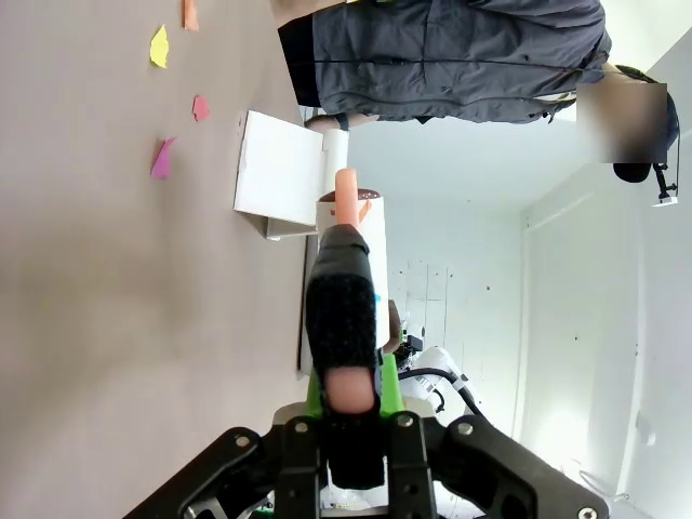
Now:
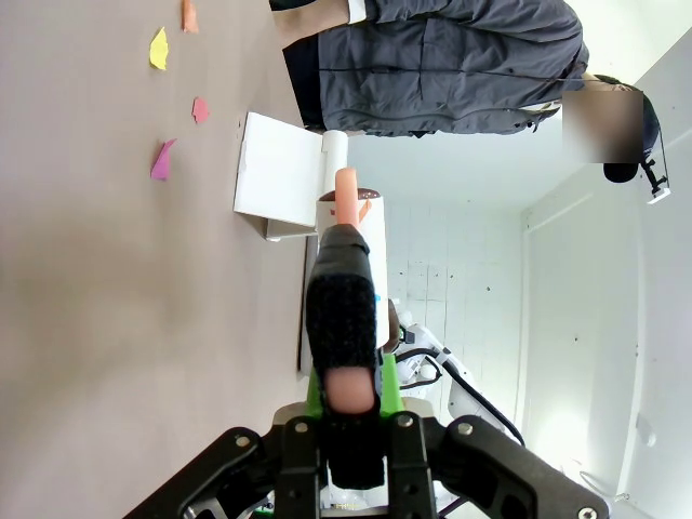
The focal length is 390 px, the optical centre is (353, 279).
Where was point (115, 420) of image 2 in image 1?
[109, 411]
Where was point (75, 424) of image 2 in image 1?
[68, 417]
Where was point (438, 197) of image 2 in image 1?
[439, 183]
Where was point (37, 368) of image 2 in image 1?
[29, 361]
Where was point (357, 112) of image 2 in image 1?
[355, 95]
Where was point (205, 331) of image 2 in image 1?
[202, 319]
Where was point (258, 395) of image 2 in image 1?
[256, 382]
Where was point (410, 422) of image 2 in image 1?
on the gripper
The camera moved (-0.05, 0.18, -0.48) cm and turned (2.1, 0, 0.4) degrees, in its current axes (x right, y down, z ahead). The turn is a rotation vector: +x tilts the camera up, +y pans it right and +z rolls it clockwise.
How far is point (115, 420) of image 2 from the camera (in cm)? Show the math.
In image 1: (109, 411)
Lens distortion: too large to triangulate
Depth by eye ≈ 16.8 cm
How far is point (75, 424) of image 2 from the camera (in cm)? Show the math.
In image 1: (68, 417)
Lens distortion: too large to triangulate
Depth by eye ≈ 13.5 cm
